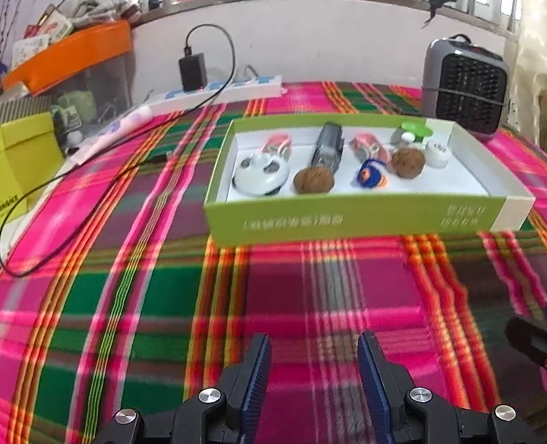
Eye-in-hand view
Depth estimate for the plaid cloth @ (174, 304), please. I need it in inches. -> 6.2
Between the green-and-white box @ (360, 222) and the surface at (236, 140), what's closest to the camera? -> green-and-white box @ (360, 222)
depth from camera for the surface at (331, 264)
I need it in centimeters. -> 16.7
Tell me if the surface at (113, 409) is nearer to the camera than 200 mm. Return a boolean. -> True
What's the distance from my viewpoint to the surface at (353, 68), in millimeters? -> 568
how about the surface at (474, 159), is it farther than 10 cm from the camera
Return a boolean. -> True
